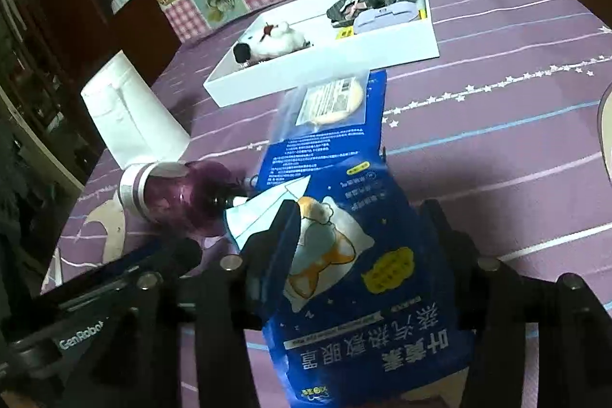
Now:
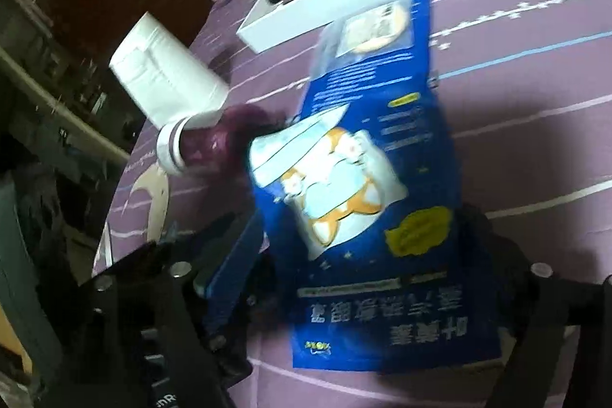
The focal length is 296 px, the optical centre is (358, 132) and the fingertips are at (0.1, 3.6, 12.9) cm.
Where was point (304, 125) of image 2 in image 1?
[274, 194]
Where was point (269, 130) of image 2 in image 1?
[234, 190]
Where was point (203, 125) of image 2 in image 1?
[170, 175]
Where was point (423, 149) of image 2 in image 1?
[382, 204]
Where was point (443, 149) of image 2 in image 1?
[399, 202]
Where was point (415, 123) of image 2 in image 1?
[371, 186]
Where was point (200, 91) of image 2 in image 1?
[163, 137]
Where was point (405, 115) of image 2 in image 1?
[362, 180]
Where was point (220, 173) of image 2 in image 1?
[183, 223]
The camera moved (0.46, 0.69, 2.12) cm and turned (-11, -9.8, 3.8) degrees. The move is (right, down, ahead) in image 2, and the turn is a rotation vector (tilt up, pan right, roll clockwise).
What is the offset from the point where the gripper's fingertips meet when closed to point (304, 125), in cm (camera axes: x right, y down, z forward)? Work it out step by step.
In image 1: (274, 194)
Lens distortion: too large to triangulate
Estimated depth ~ 14.5 cm
Right of the camera = (x - centre x) * depth / focal length = (304 - 358) * 14.5 / 296 = -2.6 cm
Down from the camera = (y - centre y) * depth / focal length = (125 - 132) * 14.5 / 296 = -0.3 cm
From the fingertips = (right, down, depth) - fingertips = (-2.6, -0.3, 14.5) - (0.1, 3.6, 12.9) = (-2.7, -3.9, 1.6) cm
Between the fingers? no
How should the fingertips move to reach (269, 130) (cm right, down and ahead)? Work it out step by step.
In image 1: (234, 190)
Lens distortion: too large to triangulate
Estimated depth ~ 18.0 cm
Right of the camera = (x - centre x) * depth / focal length = (269 - 358) * 18.0 / 296 = -5.4 cm
Down from the camera = (y - centre y) * depth / focal length = (130 - 132) * 18.0 / 296 = -0.1 cm
From the fingertips = (right, down, depth) - fingertips = (-5.4, -0.1, 18.0) - (0.1, 3.6, 12.9) = (-5.5, -3.7, 5.1) cm
Between the fingers? no
